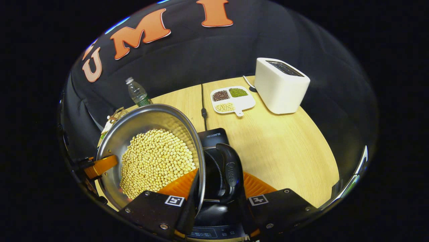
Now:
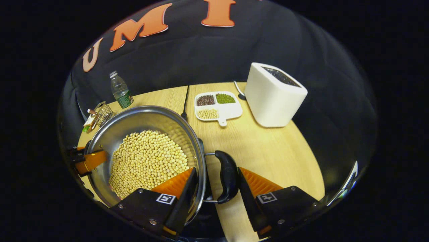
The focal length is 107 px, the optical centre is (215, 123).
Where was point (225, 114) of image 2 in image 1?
[240, 106]
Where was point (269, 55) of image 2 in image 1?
[271, 49]
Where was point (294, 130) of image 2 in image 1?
[304, 116]
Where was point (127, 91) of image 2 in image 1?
[146, 94]
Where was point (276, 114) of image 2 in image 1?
[285, 102]
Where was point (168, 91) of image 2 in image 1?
[183, 91]
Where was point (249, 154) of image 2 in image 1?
[266, 139]
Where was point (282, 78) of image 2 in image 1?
[286, 69]
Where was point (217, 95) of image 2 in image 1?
[230, 90]
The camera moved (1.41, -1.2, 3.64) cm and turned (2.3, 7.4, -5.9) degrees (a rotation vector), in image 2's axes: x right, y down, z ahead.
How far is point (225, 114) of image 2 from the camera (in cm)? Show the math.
Match in image 1: (240, 106)
Lens distortion: small
Without the rotation = (240, 106) rotated by (-2.3, -7.4, 5.9) degrees = (227, 113)
Shift in x = 227 - 225 = 2 px, too small to triangulate
Depth by eye ≈ 32.0 cm
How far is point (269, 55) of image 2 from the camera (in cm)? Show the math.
Match in image 1: (271, 49)
Lens distortion: too large to triangulate
Depth by eye ≈ 36.0 cm
